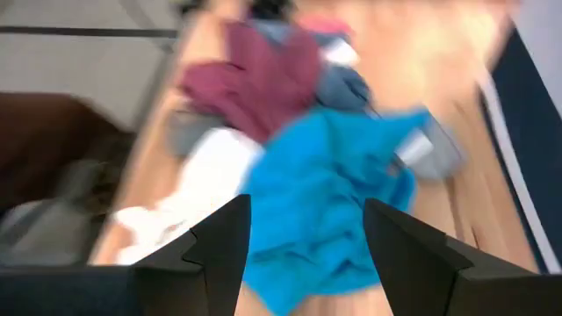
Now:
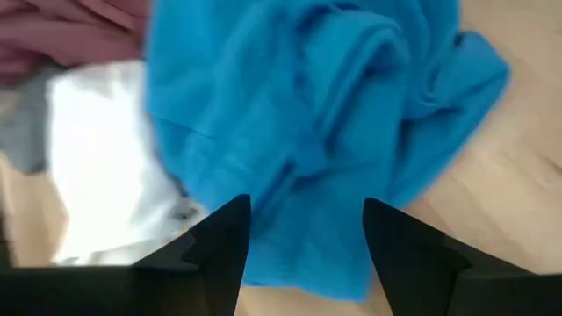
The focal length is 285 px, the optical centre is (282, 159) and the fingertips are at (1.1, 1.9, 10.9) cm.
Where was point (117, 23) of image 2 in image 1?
[263, 124]
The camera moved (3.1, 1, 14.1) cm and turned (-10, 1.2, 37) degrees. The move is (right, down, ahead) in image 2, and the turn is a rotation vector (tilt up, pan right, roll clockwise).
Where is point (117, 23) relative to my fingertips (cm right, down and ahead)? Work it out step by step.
Match in image 1: (263, 124)
Lens distortion: small
With the camera's turn undone = (263, 124) rotated by (10, -1.2, -37) degrees = (223, 97)
Disparity in x = 223 - 117 = 106 px
Pixels from centre = 223 - 282 = -59 px
Depth = (focal length * move right - pixels from centre * move ahead) / disparity = (285 * 3.1 - (-59) * 14.1) / 106 = (883.5 - (-831.9)) / 106 = 1715.4 / 106 = 16.2 cm
Right of the camera ~ -9.5 cm
Down from the camera ~ -7.9 cm
From the fingertips = (right, down, depth) - fingertips = (-9.5, -7.9, 16.2) - (1.1, 1.9, 10.9) = (-10.6, -9.8, 5.3) cm
Between the fingers? no
